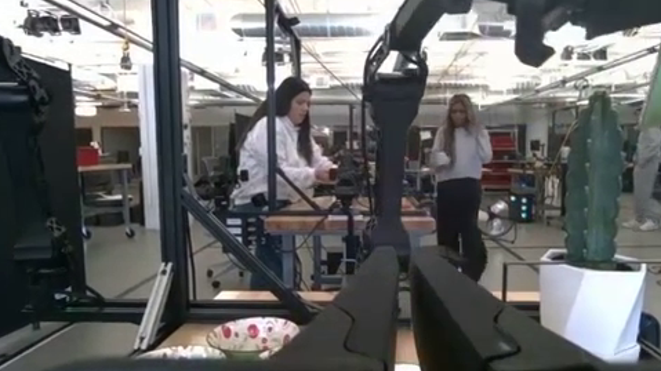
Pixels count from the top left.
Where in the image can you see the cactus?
(595, 174)
